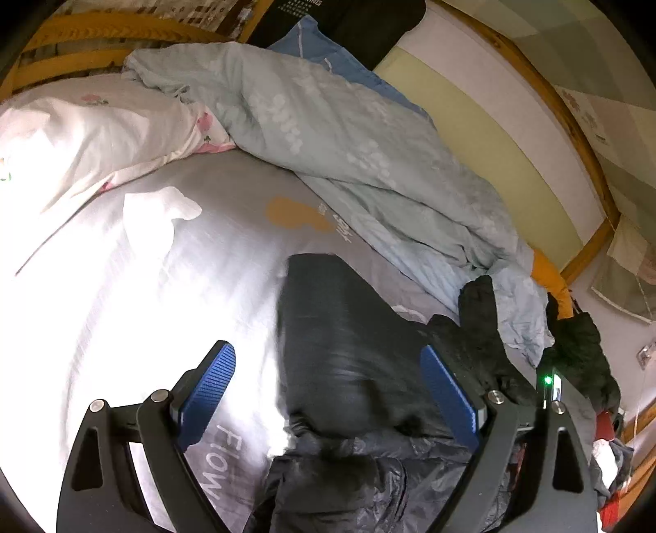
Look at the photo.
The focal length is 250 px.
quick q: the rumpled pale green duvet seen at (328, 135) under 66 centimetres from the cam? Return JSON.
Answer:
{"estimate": true}
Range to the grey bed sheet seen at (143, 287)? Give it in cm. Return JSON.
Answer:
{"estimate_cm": 19.5}
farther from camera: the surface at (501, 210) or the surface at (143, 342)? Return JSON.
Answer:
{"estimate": "surface at (501, 210)"}
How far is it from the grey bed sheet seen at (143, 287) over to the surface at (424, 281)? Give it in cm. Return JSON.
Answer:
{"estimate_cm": 51.9}
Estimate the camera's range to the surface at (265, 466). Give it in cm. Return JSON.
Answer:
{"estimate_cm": 15.4}
